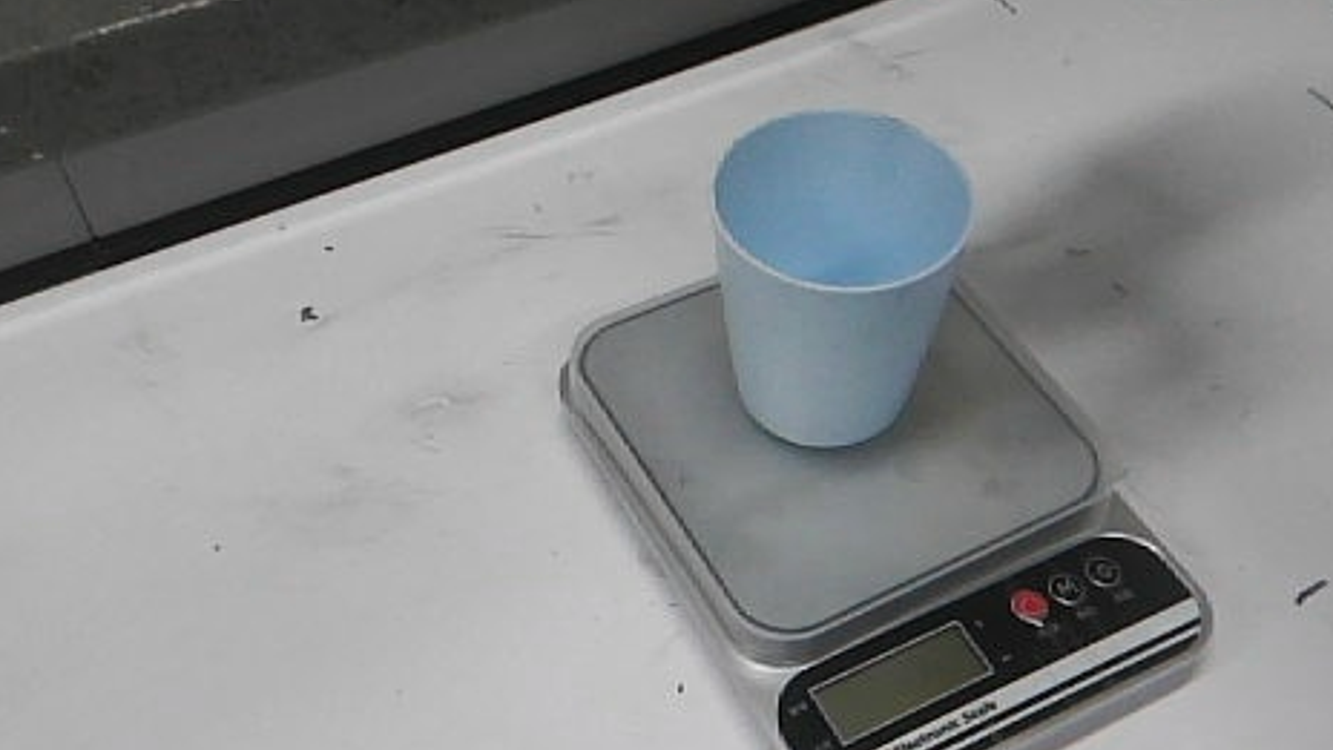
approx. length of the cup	9.9 centimetres.
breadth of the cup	6.5 centimetres.
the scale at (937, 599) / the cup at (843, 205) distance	12.5 centimetres.
